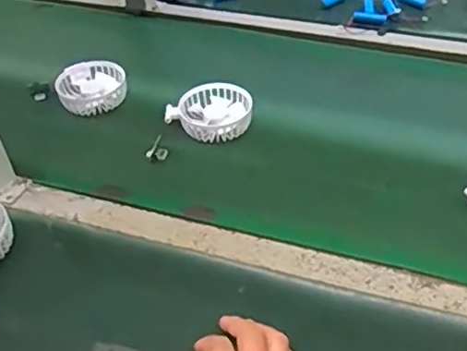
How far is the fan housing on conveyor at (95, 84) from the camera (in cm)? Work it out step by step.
Edge pixels: (53, 87), (127, 87)
True size ≈ 10.2 cm
Apparent size = 127 − 53 = 74 px
Focal length ≈ 600 px
Depth = focal length × true size / apparent size = 600 × 10.2 / 74 = 82.7 cm
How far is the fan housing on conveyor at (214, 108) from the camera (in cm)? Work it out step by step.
Edge pixels: (164, 112), (252, 112)
True size ≈ 11.1 cm
Apparent size = 252 − 164 = 88 px
Depth = focal length × true size / apparent size = 600 × 11.1 / 88 = 75.7 cm
